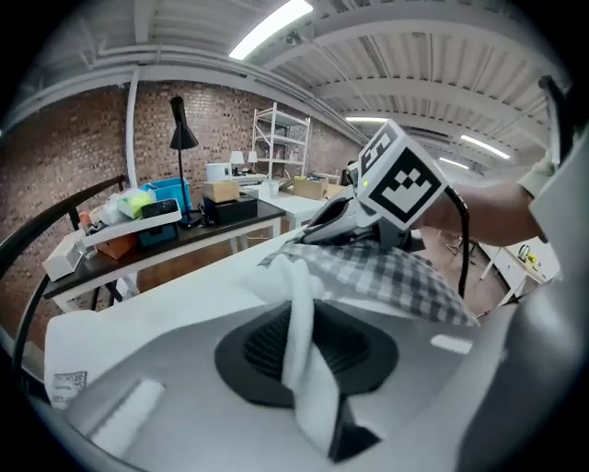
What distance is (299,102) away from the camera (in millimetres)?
2662

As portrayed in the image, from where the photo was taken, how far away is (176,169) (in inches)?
66.73

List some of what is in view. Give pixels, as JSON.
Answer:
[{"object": "pillow", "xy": [287, 277]}]

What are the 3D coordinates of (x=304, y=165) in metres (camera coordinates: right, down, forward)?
(0.122, -1.479, 2.888)

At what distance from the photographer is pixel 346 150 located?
4.923 metres

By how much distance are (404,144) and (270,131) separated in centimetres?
334.0

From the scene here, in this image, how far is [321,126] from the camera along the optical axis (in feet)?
11.624

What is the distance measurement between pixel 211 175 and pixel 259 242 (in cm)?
106.1

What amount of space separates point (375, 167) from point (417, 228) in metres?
0.113

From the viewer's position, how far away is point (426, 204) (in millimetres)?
100

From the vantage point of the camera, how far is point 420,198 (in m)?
0.099

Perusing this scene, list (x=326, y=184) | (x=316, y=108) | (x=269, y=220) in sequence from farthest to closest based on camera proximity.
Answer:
(x=316, y=108) → (x=326, y=184) → (x=269, y=220)

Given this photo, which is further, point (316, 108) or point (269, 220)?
point (316, 108)

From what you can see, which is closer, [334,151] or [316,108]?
[316,108]

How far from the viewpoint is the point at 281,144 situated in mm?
2942

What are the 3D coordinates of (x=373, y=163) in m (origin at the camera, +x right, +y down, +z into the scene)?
(0.068, -0.063, 0.111)

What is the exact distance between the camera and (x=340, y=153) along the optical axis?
4.744 m

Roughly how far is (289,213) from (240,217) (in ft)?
0.861
